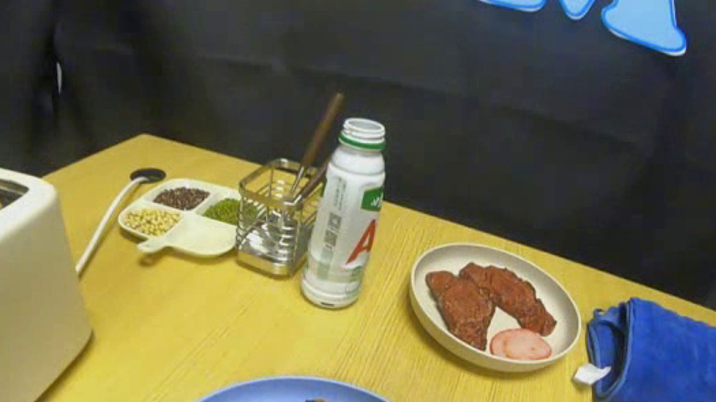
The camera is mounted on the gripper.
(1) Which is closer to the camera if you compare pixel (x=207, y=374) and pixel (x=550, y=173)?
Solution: pixel (x=207, y=374)
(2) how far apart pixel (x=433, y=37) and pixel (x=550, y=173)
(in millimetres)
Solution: 302 millimetres
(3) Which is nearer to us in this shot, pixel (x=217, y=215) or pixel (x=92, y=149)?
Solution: pixel (x=217, y=215)
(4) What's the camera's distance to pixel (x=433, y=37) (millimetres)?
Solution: 639 millimetres
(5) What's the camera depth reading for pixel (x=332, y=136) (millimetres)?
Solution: 734 millimetres
